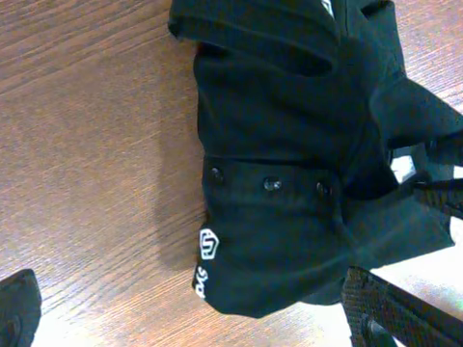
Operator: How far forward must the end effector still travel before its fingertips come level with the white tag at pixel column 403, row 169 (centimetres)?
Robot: 16.7
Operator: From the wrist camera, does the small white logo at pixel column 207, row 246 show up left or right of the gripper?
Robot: right
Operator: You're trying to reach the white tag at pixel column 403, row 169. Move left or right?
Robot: right
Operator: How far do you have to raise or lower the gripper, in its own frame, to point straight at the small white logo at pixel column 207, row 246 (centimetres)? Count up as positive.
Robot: -7.5
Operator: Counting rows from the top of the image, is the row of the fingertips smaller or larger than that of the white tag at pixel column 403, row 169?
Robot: larger
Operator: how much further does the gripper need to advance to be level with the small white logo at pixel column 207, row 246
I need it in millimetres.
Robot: 111
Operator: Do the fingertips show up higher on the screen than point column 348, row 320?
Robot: yes
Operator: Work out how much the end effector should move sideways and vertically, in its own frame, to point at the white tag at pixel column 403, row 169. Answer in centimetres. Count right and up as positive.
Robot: [17.8, -4.0]
